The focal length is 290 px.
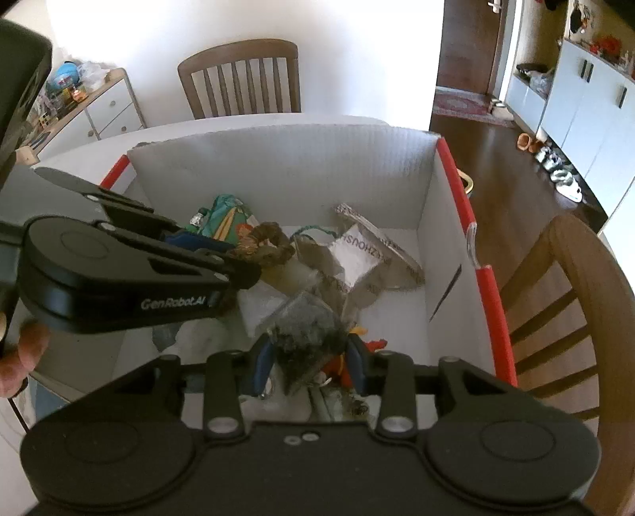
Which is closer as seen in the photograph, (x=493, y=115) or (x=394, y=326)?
(x=394, y=326)

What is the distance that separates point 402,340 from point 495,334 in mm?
112

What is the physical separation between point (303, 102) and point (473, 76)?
2.197m

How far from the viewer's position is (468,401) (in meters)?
0.061

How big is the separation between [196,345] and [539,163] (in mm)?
2402

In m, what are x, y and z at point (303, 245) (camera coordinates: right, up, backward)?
(-0.005, 0.019, -0.220)

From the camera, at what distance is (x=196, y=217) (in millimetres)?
224

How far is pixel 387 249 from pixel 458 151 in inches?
72.97

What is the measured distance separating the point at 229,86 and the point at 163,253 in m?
1.134

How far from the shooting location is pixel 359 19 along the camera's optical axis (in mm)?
752

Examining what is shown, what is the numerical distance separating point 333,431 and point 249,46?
45.00 inches

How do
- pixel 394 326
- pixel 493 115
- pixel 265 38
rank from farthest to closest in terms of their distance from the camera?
pixel 493 115, pixel 265 38, pixel 394 326

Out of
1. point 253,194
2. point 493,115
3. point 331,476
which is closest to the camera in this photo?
point 331,476

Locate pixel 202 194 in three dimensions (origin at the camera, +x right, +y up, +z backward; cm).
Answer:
(-10.5, 7.4, -26.7)

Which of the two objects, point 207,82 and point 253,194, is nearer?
point 253,194

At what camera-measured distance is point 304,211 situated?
27.7 centimetres

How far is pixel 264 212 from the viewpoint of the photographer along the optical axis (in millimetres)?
281

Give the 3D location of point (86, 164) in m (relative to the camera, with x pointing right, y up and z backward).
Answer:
(-0.471, 0.222, -0.456)

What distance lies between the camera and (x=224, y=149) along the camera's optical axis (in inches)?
8.95

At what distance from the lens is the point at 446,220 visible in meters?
0.183

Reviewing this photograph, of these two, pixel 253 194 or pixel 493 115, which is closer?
pixel 253 194

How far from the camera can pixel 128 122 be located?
101.1 centimetres

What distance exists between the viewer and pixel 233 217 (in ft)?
0.757
